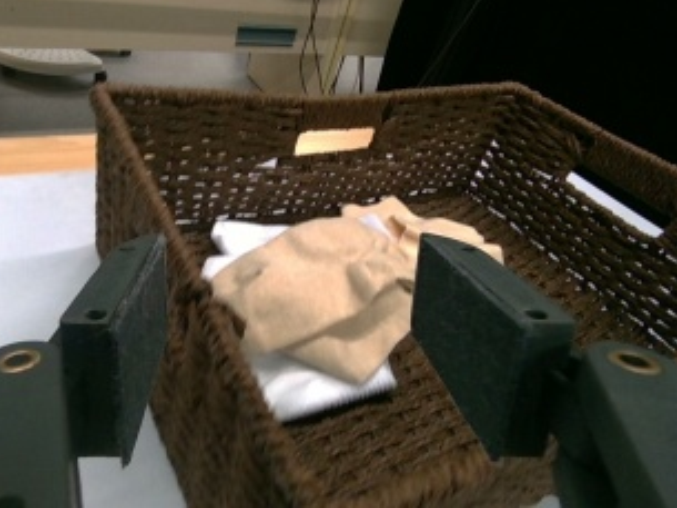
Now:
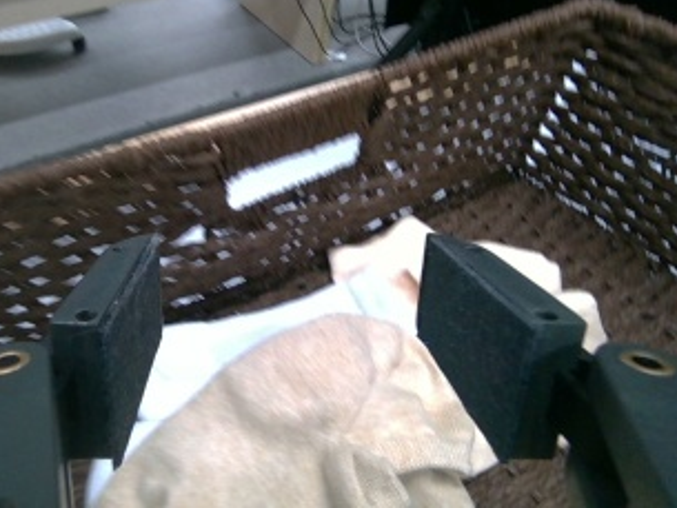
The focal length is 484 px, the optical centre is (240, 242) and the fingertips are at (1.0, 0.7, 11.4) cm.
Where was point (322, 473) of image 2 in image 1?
[347, 273]
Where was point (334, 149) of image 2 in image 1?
[359, 133]
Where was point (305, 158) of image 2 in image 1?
[342, 134]
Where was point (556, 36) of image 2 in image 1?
[494, 101]
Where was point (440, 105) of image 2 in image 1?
[423, 124]
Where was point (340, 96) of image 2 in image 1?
[370, 98]
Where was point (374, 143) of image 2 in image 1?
[382, 136]
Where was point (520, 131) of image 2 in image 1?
[469, 160]
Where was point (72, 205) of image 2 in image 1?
[220, 118]
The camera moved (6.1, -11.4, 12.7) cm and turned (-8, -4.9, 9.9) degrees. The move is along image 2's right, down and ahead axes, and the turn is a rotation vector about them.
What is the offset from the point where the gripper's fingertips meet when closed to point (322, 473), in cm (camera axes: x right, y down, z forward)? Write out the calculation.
Same point in image 1: (347, 273)
Lens distortion: small
With the camera's turn undone = (347, 273) rotated by (8, 4.9, -9.9) degrees = (390, 182)
Shift in y = 182 - 473 = -291 px
Pixels from centre = 182 - 242 = -60 px
Depth = (focal length × move down - pixels from centre × move ahead) / shift = (484 × (-11.4) - (-60) × 12.7) / (-291) = (-5517.6 - (-762)) / (-291) = -4755.6 / (-291) = 16.3 cm
Right of the camera = (x - centre x) × depth / focal length = (322 - 240) × 16.3 / 484 = 2.8 cm
Down from the camera = (y - centre y) × depth / focal length = (473 - 242) × 16.3 / 484 = 7.8 cm
From the fingertips = (right, down, depth) - fingertips = (2.8, 7.8, 16.3) - (1.0, 0.7, 11.4) = (1.8, 7.1, 4.9) cm
Is that point where the fingertips would close? no
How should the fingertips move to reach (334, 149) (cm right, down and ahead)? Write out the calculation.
Same point in image 1: (359, 133)
Lens distortion: small
With the camera's turn undone = (359, 133) rotated by (8, 4.9, -9.9) degrees = (382, 31)
Shift in y = 31 - 149 = -118 px
Pixels from centre = 31 - 242 = -211 px
Depth = (focal length × move down - pixels from centre × move ahead) / shift = (484 × (-11.4) - (-211) × 12.7) / (-118) = (-5517.6 - (-2679.7)) / (-118) = -2837.9 / (-118) = 24.1 cm
Right of the camera = (x - centre x) × depth / focal length = (334 - 240) × 24.1 / 484 = 4.7 cm
Down from the camera = (y - centre y) × depth / focal length = (149 - 242) × 24.1 / 484 = -4.6 cm
From the fingertips = (right, down, depth) - fingertips = (4.7, -4.6, 24.1) - (1.0, 0.7, 11.4) = (3.7, -5.3, 12.7) cm
Is that point where the fingertips would close? no
